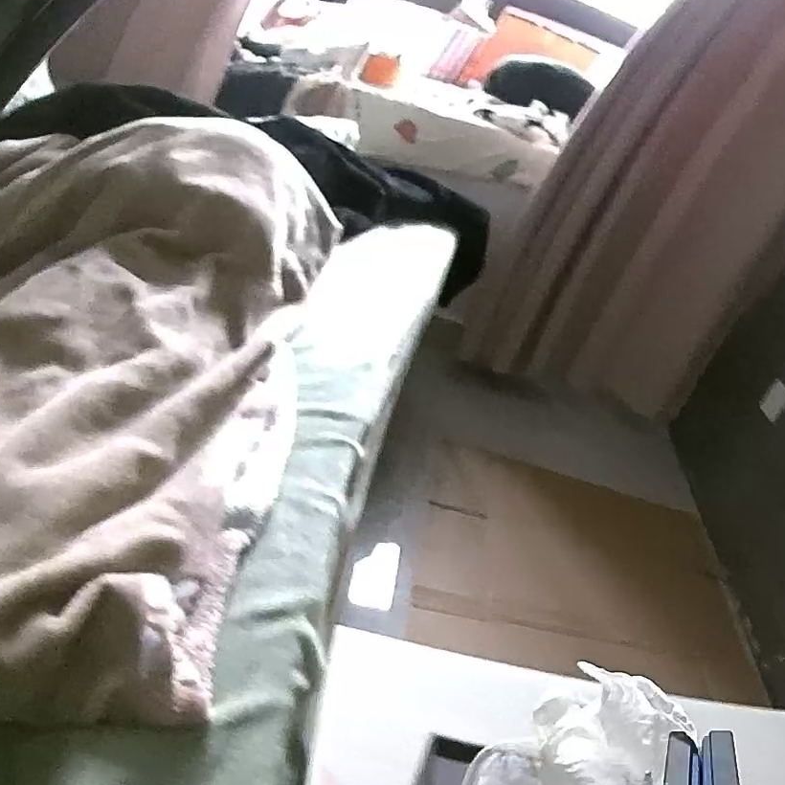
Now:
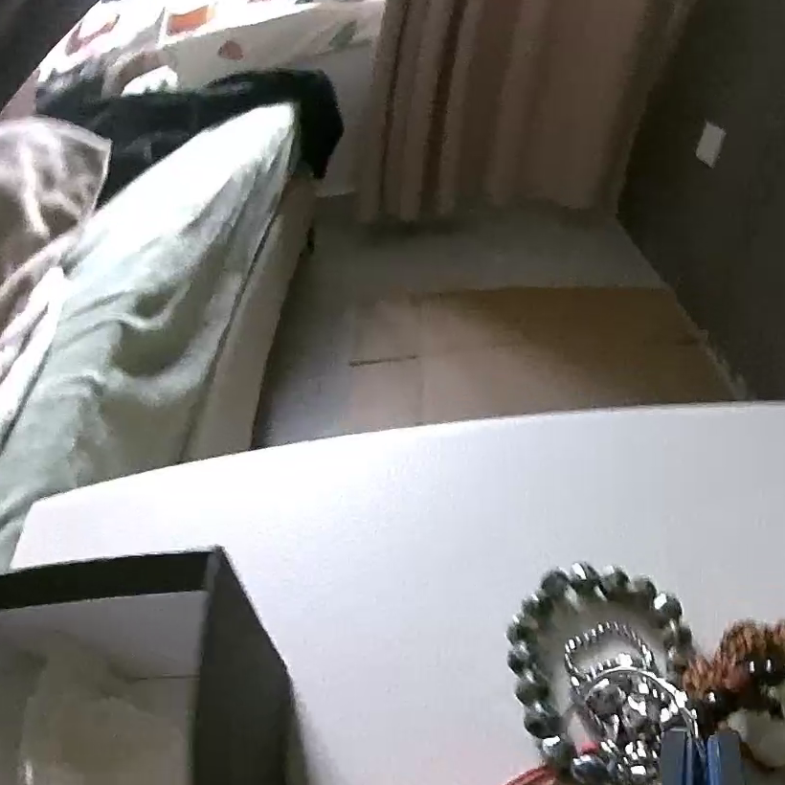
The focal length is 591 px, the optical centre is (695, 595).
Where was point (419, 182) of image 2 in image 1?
[518, 341]
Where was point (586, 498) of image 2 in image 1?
[746, 764]
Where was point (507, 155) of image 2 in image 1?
[598, 345]
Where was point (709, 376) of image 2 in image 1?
[722, 611]
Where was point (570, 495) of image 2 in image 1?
[738, 761]
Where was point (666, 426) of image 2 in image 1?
[781, 724]
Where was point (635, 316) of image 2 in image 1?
[668, 536]
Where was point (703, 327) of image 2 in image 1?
[722, 563]
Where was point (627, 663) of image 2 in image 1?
out of view
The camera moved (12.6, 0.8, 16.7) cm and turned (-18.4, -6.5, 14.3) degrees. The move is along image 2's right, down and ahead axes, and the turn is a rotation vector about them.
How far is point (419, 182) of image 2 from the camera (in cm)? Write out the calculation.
Match in image 1: (518, 341)
Lens distortion: too large to triangulate
Estimated depth ≈ 100.9 cm
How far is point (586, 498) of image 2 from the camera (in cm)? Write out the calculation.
Match in image 1: (746, 764)
Lens distortion: small
Without the rotation = (746, 764) rotated by (18.4, 6.5, -14.3) degrees = (828, 547)
Shift in x = 828 − 586 = 242 px
Pixels from centre = 828 − 695 = 133 px
Depth = (focal length × move right − pixels from centre × move ahead) / shift = (591 × 12.6 − 133 × 16.7) / 242 = (7446.6 − 2221.1) / 242 = 5225.5 / 242 = 21.6 cm
